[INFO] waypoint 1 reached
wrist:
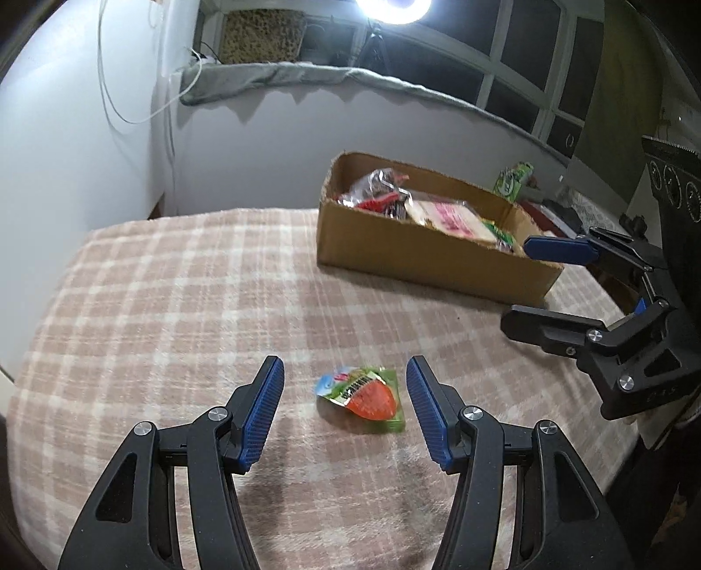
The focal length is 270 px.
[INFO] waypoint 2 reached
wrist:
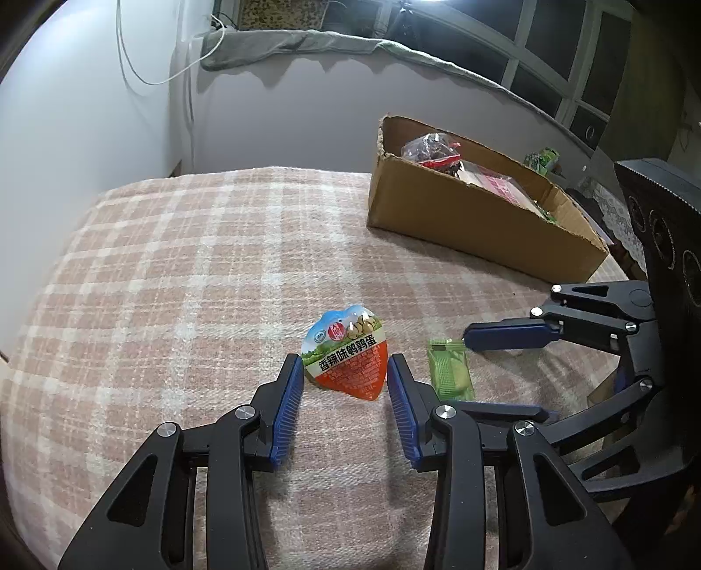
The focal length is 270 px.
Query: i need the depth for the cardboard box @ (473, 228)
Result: Around 19.3 centimetres.
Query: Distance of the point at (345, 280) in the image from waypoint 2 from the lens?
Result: Around 17.3 centimetres.
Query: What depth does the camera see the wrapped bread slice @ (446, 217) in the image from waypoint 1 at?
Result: Around 26.5 centimetres.
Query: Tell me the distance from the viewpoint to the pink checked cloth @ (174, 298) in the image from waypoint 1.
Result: Around 18.7 centimetres.
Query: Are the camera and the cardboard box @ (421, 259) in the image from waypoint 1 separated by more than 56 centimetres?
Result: No.
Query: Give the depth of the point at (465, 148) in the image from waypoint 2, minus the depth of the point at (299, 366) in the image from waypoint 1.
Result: 11.5 centimetres.
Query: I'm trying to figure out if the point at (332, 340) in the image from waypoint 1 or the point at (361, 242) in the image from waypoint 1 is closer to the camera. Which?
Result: The point at (332, 340) in the image from waypoint 1.
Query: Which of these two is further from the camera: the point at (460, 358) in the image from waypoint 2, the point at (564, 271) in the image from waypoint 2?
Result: The point at (564, 271) in the image from waypoint 2.
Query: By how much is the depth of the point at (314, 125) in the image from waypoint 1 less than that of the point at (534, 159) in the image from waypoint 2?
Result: 12.5 centimetres.
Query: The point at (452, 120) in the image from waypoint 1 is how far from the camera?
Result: Around 65.4 centimetres.
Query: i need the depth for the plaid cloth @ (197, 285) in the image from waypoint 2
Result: Around 15.0 centimetres.
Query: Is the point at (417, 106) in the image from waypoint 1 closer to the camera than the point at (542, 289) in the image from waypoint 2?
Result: No.
